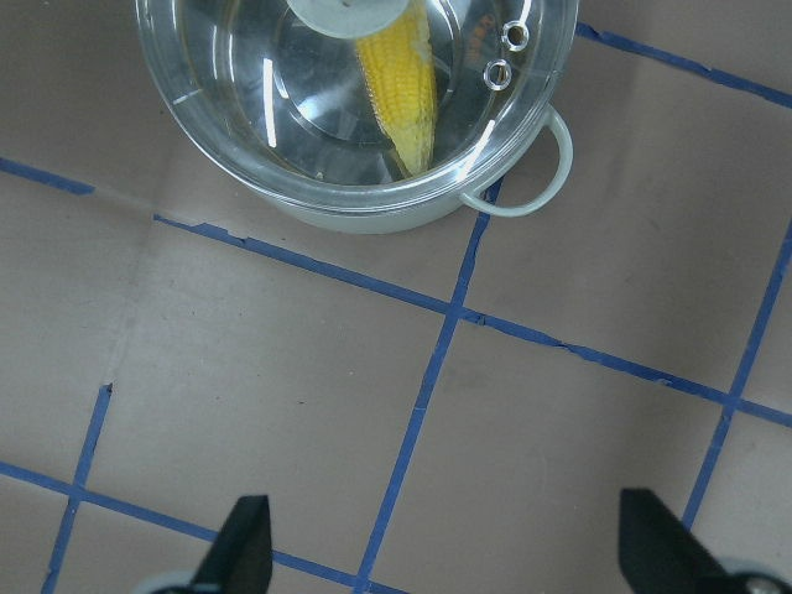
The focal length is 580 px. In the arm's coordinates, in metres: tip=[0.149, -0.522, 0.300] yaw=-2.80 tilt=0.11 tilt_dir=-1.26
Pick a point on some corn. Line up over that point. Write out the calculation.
Corn: at (394, 55)
Spot straight below the gripper: (414, 369)
Error right in the picture: about -0.011 m
Error up in the picture: about 0.209 m
Picture right, in the arm's axes = (cos(yaw), sin(yaw)) = (cos(-2.80), sin(-2.80)) = (-0.942, -0.335)
Picture up, in the arm's axes = (-sin(yaw), cos(yaw)) = (0.335, -0.942)
Move = error right * picture right + error up * picture up = -0.011 * (-0.942, -0.335) + 0.209 * (0.335, -0.942) = (0.080, -0.193) m
Target = tip + move = (0.149, -0.522) + (0.080, -0.193) = (0.229, -0.715) m
Distance to move = sqrt(0.080^2 + (-0.193)^2) = 0.209 m
Lined up before the move (within 0.02 m)? 0.209 >= 0.02, so no
